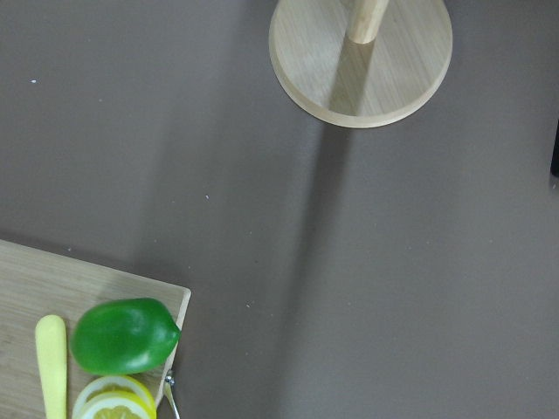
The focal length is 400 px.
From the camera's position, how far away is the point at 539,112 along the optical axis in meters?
0.329

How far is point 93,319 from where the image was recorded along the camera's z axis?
258mm

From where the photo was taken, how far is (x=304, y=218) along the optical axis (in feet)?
1.059

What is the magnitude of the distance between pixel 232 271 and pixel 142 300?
75 millimetres

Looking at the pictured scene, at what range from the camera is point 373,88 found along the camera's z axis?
0.325 metres

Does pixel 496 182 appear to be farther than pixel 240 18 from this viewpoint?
No

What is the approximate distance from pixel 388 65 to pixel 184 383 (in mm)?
297

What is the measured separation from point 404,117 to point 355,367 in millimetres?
201

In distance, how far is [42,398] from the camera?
11.47 inches

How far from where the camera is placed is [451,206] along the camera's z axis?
1.051 ft

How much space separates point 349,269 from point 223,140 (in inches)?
5.75

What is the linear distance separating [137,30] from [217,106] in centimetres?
9.9

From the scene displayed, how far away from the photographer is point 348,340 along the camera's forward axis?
1.013ft

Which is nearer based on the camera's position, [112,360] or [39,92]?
[112,360]

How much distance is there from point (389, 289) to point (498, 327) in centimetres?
8.6

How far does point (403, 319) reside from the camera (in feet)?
1.017

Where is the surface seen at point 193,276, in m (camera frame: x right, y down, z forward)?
(-0.069, 0.054, 0.319)

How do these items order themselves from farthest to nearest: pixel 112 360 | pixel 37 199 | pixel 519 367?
1. pixel 37 199
2. pixel 519 367
3. pixel 112 360

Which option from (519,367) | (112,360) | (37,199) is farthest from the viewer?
(37,199)

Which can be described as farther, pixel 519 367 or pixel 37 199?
pixel 37 199

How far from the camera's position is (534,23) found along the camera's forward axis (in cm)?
33.9

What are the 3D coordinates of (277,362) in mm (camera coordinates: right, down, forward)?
(-3, 118, 308)

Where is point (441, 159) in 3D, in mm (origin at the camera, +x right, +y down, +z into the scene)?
(130, -40, 326)
